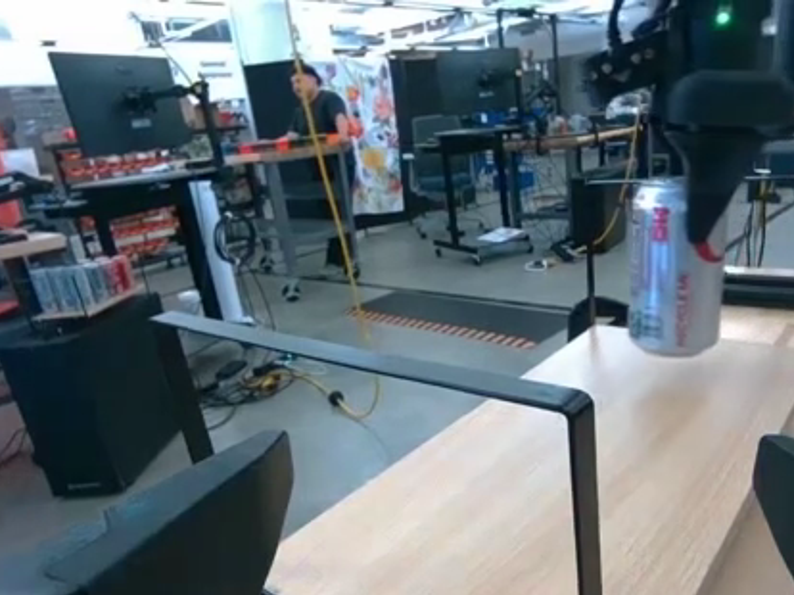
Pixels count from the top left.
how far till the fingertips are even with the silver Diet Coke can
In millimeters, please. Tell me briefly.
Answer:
326 millimetres from the fingertips.
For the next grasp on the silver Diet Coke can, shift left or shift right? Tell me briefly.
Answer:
Right for the silver Diet Coke can.
